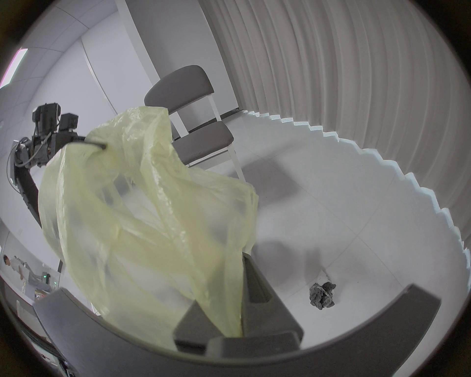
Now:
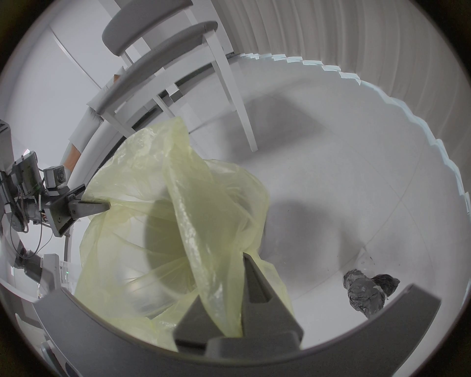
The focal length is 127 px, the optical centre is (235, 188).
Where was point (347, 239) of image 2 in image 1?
[310, 265]
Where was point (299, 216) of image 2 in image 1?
[277, 250]
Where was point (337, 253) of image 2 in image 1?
[303, 274]
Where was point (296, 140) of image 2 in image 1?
[280, 199]
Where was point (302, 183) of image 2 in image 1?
[281, 229]
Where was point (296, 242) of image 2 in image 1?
[275, 267]
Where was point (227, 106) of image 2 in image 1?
[233, 165]
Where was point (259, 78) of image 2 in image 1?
[258, 140]
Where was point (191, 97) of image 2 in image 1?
hidden
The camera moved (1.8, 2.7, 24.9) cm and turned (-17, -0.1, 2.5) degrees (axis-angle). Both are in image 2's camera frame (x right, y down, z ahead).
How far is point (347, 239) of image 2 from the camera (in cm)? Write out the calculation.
Same point in image 1: (310, 265)
Lens distortion: too large to triangulate
Estimated depth ≈ 27.2 cm
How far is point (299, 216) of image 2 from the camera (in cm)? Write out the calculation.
Same point in image 1: (277, 250)
Lens distortion: too large to triangulate
Estimated depth ≈ 35.1 cm
